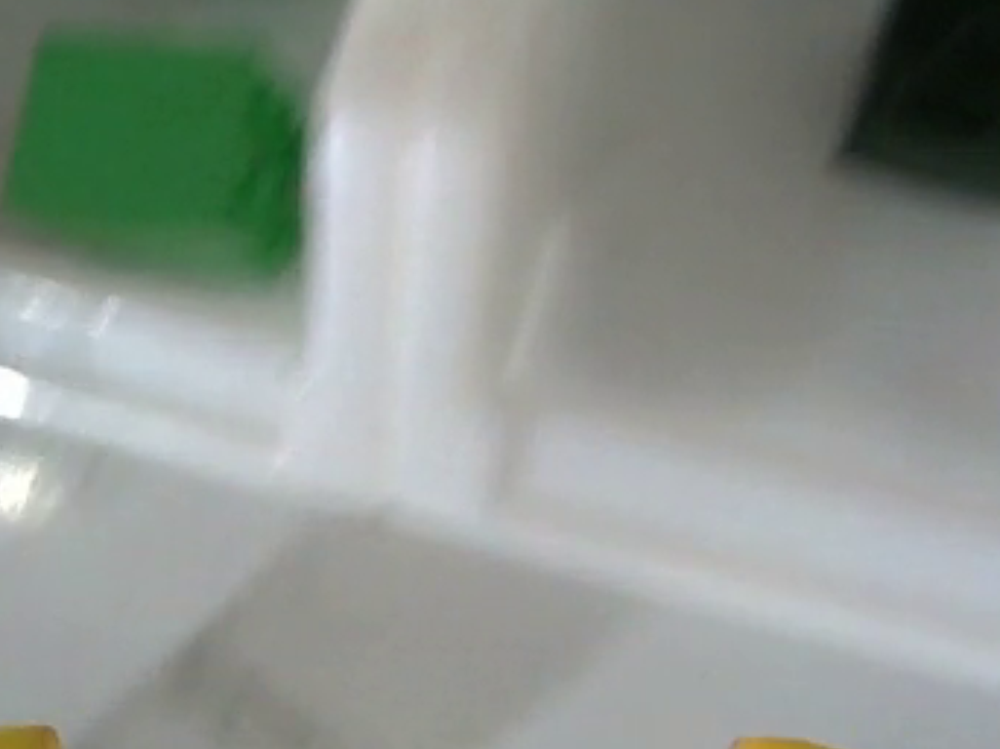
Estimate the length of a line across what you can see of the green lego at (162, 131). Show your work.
True span ≈ 3.6 cm
Edge pixels: (144, 266), (174, 43)
Apparent span = √((174 − 144)² + (266 − 43)²) = 225 px
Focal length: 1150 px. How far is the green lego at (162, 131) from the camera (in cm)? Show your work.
Distance = focal length × true span ÷ apparent span = 1150 × 3.6 ÷ 225 = 18.4 cm
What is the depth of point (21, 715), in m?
0.201
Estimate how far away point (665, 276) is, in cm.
19.5
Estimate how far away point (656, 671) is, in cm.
18.4
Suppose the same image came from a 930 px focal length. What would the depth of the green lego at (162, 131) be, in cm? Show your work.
Distance = focal length × true span ÷ apparent span = 930 × 3.6 ÷ 225 = 14.9 cm
